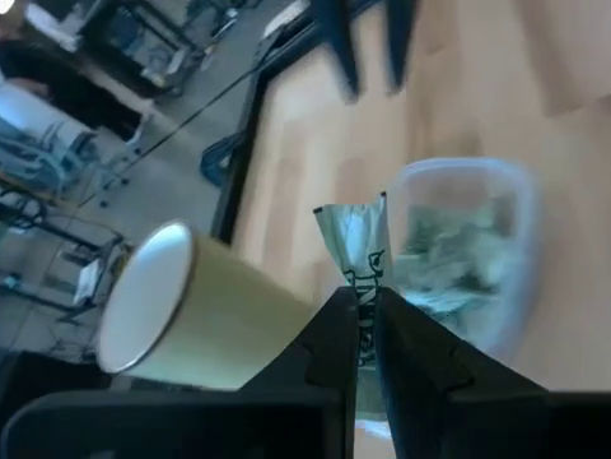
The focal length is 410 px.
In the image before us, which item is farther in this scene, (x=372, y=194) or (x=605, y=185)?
(x=372, y=194)

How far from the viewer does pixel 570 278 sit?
0.646 feet

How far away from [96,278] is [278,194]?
2787 millimetres

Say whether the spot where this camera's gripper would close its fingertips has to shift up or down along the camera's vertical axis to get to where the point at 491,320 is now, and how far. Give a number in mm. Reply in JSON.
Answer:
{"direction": "down", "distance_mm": 26}

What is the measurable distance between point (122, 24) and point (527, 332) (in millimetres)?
4325

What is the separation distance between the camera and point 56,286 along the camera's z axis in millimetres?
3083

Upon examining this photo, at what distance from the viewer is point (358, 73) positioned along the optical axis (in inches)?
6.41

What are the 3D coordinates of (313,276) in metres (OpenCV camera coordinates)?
(0.007, 0.037, 0.332)

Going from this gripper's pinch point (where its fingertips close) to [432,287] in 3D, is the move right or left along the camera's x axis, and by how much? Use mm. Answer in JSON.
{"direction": "right", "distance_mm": 53}

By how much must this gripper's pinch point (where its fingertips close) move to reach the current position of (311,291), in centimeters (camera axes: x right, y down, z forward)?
(-1.1, 2.9, 21.8)

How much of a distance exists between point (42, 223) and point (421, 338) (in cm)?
350.0

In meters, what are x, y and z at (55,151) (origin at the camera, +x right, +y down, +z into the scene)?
(-2.341, -0.734, 3.977)

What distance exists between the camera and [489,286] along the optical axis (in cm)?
20.8

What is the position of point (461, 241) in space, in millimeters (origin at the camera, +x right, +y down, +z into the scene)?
(89, 7, 229)

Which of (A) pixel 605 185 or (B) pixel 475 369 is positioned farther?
(A) pixel 605 185

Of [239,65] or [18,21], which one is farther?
[18,21]

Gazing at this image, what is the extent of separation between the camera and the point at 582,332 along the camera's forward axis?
18.3 centimetres

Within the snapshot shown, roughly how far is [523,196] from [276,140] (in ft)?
1.099

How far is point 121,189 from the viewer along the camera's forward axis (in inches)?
154.18

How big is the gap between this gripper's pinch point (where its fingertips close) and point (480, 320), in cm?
12.2

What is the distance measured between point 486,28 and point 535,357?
0.262 m

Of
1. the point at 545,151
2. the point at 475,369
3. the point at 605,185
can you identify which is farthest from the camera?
the point at 545,151

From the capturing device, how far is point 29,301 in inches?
115.02

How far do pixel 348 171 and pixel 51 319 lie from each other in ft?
10.817

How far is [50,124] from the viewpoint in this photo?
13.564 ft

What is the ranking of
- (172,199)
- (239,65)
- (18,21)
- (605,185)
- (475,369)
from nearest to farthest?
(475,369) < (605,185) < (172,199) < (239,65) < (18,21)

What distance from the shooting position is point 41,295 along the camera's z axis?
306.1 centimetres
